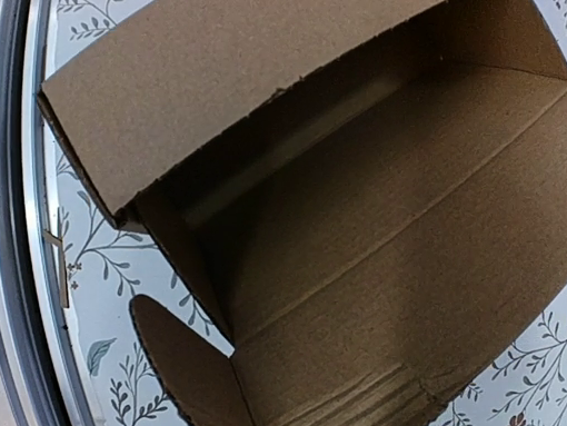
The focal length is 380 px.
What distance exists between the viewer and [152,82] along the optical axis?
9.1cm

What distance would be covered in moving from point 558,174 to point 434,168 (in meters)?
0.044

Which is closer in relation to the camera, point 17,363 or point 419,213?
point 419,213

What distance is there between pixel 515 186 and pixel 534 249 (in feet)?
0.084

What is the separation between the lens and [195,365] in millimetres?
86

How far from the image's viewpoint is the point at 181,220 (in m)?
0.174

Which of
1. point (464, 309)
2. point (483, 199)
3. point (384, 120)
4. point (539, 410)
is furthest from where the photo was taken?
point (539, 410)

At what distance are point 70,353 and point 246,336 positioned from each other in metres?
0.162

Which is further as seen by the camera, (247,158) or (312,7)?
(247,158)

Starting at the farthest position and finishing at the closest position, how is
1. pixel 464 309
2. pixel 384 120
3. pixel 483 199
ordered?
pixel 384 120
pixel 483 199
pixel 464 309

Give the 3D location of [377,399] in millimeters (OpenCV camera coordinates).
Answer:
(20, 40, 73)

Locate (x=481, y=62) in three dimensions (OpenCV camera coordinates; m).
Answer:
(0.100, -0.078, 0.166)

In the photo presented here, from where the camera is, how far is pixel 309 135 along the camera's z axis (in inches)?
7.48

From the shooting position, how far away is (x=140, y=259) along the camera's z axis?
7.24 inches

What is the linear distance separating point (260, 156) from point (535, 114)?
12.7 cm

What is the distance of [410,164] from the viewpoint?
134 mm

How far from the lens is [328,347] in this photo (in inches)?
3.62

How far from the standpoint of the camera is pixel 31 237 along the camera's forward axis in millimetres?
196

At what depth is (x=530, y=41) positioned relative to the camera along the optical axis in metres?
0.129

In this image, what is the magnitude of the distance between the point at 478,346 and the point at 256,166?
0.457ft

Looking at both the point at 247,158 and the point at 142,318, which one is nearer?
the point at 142,318

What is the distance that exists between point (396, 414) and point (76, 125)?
10.4cm

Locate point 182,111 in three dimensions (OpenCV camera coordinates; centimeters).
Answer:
(-2.5, -2.5, 9.1)
